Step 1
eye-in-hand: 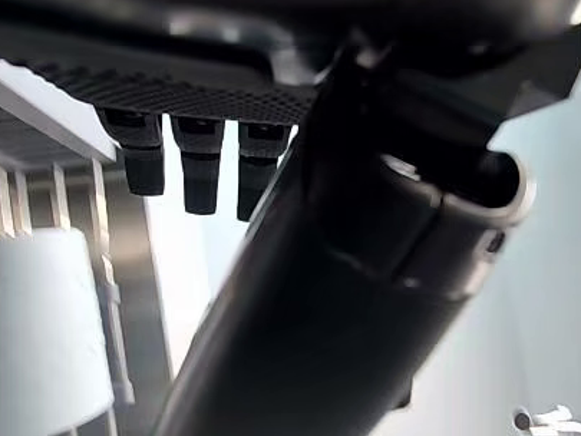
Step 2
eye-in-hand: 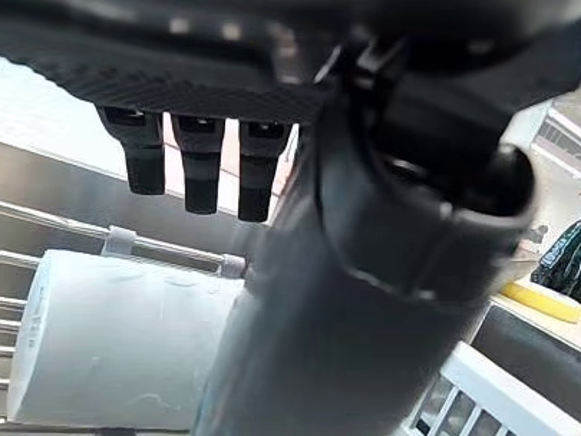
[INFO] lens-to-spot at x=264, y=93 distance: 0.068 m
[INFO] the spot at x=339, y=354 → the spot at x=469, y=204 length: 0.027 m
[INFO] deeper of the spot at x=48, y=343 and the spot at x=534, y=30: The spot at x=48, y=343
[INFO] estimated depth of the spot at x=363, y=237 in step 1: 0.057 m
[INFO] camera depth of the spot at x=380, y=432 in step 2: 0.068 m
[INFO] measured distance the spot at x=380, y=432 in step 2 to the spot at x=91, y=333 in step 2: 0.115 m
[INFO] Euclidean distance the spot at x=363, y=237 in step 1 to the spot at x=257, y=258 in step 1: 0.015 m
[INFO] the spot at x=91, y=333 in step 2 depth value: 0.148 m
